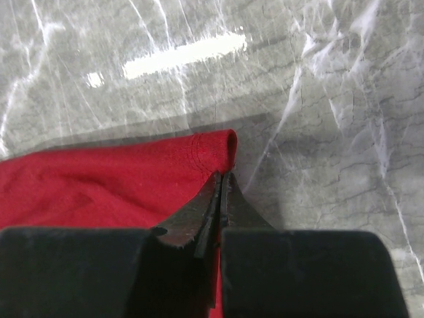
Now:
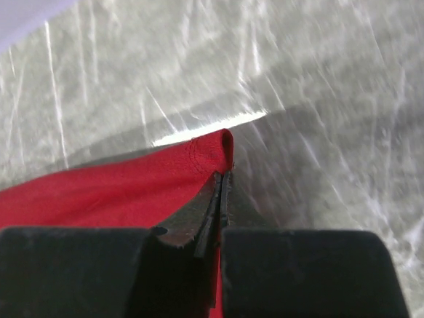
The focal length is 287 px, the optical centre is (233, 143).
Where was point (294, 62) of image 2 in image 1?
out of view
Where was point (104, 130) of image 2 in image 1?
out of view
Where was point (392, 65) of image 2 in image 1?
out of view
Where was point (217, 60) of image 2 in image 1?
out of view
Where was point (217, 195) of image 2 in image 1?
on the gripper
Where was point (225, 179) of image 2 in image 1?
on the gripper
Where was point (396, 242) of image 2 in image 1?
[341, 37]
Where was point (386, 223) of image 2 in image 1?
[330, 7]
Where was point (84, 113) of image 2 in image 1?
out of view
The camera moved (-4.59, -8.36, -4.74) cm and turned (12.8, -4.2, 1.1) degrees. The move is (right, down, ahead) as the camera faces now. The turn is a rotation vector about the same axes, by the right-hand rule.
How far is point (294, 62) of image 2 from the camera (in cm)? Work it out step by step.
Same point in image 1: out of view, so can't triangulate
Depth: about 18.6 cm
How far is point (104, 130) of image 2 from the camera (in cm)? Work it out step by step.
Same point in image 1: out of view, so can't triangulate
Depth: about 26.9 cm
